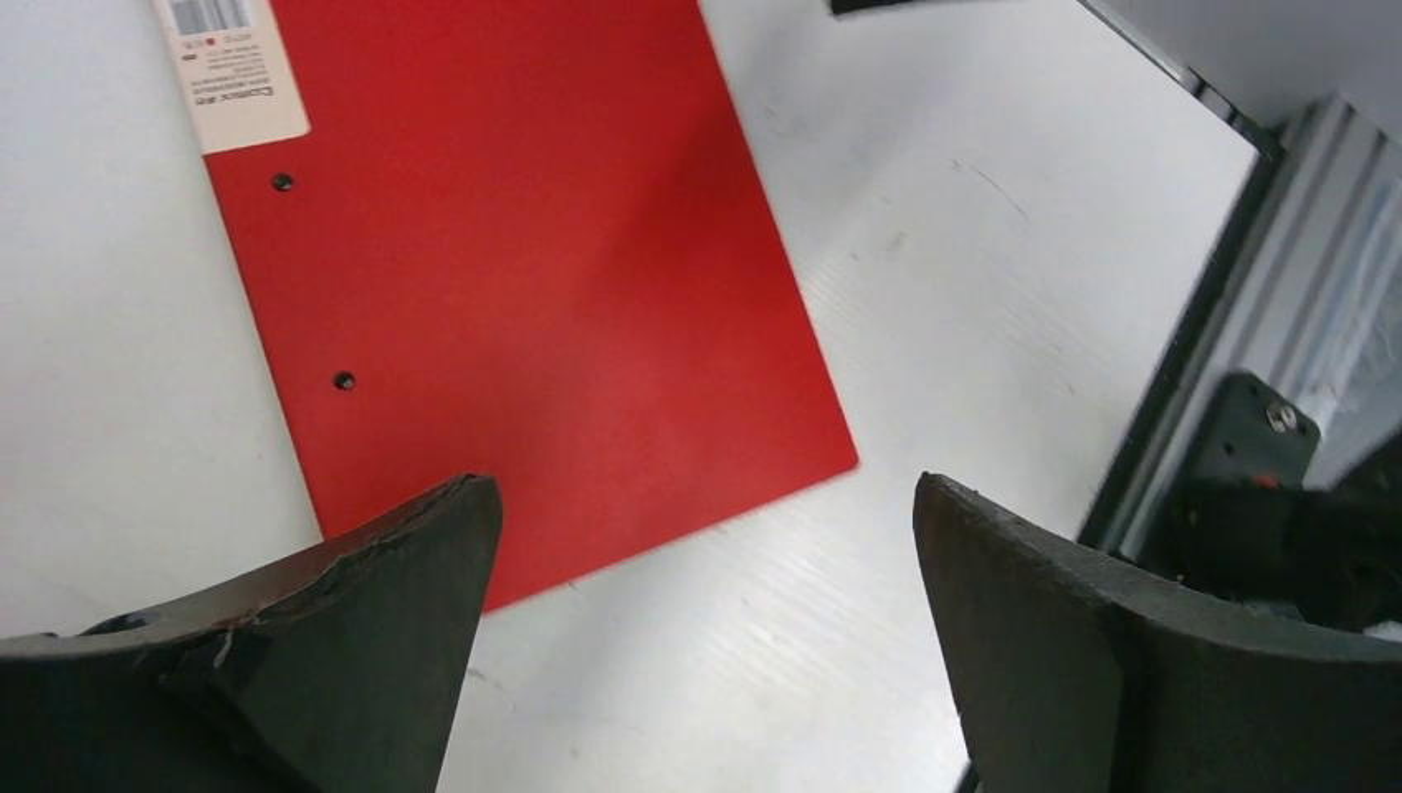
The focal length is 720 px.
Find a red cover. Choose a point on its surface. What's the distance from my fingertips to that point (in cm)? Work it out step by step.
Where the fingertips would meet: pixel (703, 492), depth ≈ 14.9 cm
Red cover: pixel (513, 256), depth ≈ 31.7 cm
Forward = object depth - fingertip depth = 31.7 - 14.9 = 16.8 cm
Right of the fingertips ≈ -8.6 cm
Down from the fingertips ≈ -8.3 cm
Distance = sqrt(forward^2 + right^2 + down^2) = sqrt(16.8^2 + (-8.6)^2 + (-8.3)^2) = 20.6 cm
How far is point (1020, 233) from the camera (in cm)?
39.3
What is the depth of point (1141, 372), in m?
0.401
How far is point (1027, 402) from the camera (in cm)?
38.2
